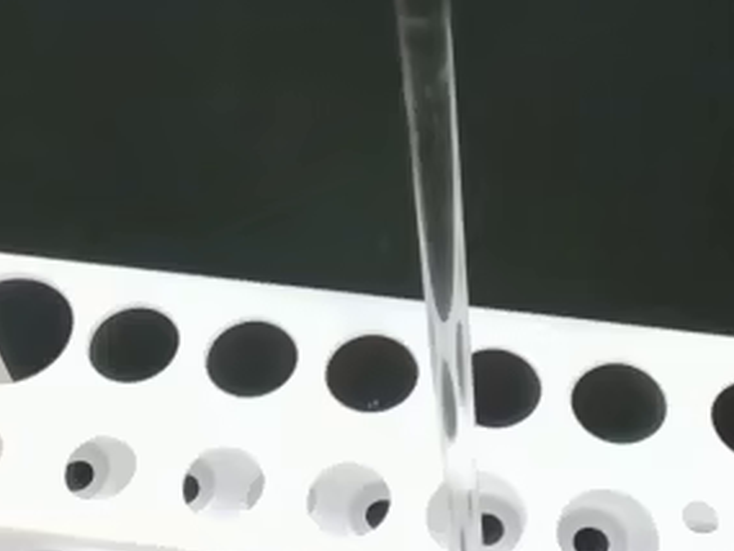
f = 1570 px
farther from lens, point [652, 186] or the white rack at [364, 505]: point [652, 186]
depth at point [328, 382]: 375 mm
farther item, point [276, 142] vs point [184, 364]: point [276, 142]
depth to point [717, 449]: 349 mm
